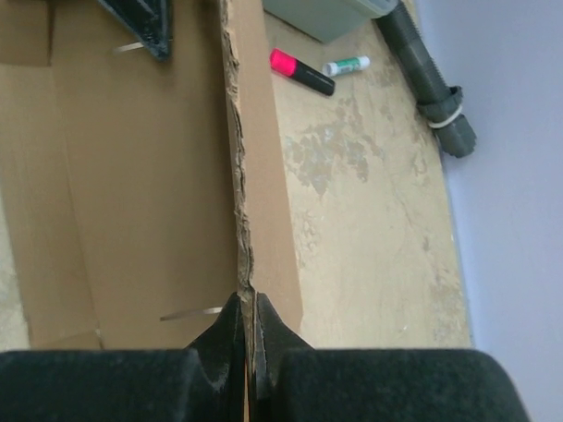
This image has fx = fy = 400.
Prompt: Distance of the point at <524, 354> from the lens?
Options: 209.0 centimetres | 94.3 centimetres | 140.4 centimetres | 63.4 centimetres
Response: 63.4 centimetres

Prompt: Distance of the point at <79, 318> from the lens?
Options: 14.3 centimetres | 9.0 centimetres | 36.4 centimetres | 22.8 centimetres
Response: 36.4 centimetres

Prompt: Distance of the point at <379, 70> from the lens?
Options: 30.3 centimetres | 65.2 centimetres
Response: 65.2 centimetres

Prompt: Distance of the point at <69, 190> from the lens?
Options: 4.5 centimetres | 9.2 centimetres | 18.7 centimetres | 37.9 centimetres
Response: 37.9 centimetres

Prompt: Distance of the point at <110, 58> from the lens?
Options: 17.3 centimetres | 36.4 centimetres | 160.7 centimetres | 76.5 centimetres
Response: 36.4 centimetres

Prompt: Distance of the point at <321, 107> from the lens?
Options: 34.0 centimetres | 57.2 centimetres
Response: 57.2 centimetres

